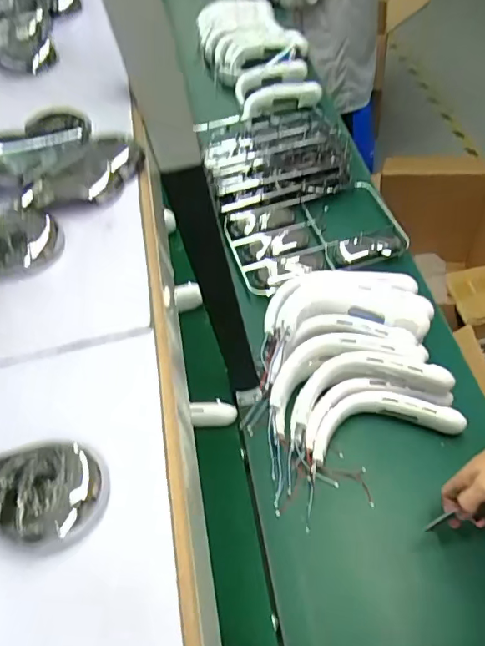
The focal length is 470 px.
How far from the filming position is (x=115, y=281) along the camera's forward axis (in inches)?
12.58

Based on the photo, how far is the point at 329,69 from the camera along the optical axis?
206.7 centimetres

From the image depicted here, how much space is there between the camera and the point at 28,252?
1.083 feet

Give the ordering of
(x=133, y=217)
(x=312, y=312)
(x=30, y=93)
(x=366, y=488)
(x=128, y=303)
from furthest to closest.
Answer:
1. (x=312, y=312)
2. (x=366, y=488)
3. (x=30, y=93)
4. (x=133, y=217)
5. (x=128, y=303)

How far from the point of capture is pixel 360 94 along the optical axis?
2.251 meters

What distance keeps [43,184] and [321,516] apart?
0.505 metres

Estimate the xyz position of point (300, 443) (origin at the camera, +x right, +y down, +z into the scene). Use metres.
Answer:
(0.088, 0.183, 0.672)

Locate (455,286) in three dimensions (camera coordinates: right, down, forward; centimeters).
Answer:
(61.9, -9.8, 131.1)

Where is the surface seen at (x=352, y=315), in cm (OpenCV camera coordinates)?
(17.7, -0.6, 72.9)

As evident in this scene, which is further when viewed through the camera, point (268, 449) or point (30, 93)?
point (268, 449)

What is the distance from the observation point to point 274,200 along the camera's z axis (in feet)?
3.481

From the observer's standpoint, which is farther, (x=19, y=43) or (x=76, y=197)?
(x=19, y=43)

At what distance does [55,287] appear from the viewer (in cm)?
32.1

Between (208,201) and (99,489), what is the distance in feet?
1.165

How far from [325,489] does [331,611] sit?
0.535 feet

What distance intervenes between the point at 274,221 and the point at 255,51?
2.506ft

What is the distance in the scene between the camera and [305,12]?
1894 millimetres

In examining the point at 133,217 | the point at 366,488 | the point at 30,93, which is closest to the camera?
the point at 133,217

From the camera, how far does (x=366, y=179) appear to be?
1.091 m

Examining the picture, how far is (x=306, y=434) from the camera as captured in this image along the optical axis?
2.207ft

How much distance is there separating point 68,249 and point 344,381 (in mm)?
470

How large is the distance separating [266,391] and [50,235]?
446 millimetres

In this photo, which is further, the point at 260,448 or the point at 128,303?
the point at 260,448
